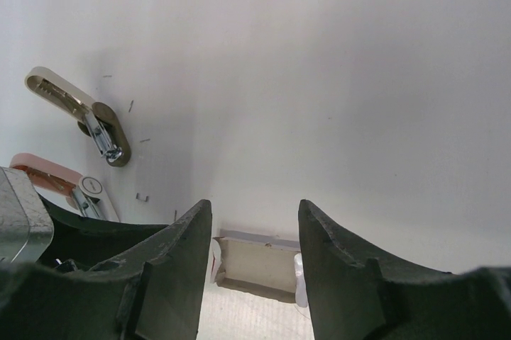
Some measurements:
gap between jaw tips and the pink stapler seen at x=51, y=176?
about 22.8cm
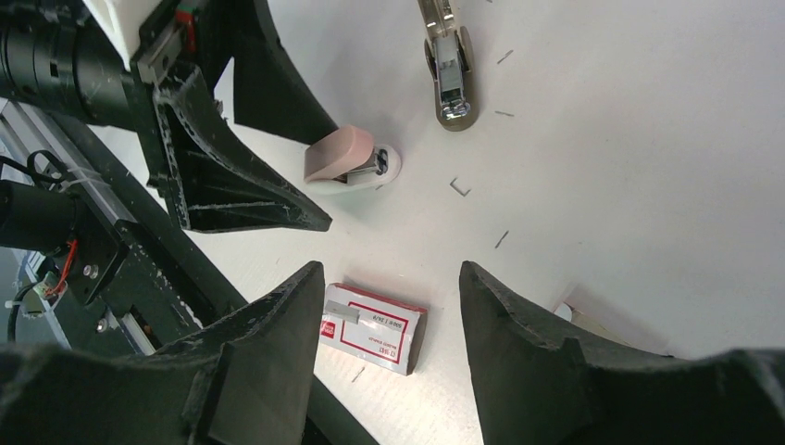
gap between jaw tips and the box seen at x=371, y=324?
about 10.1cm
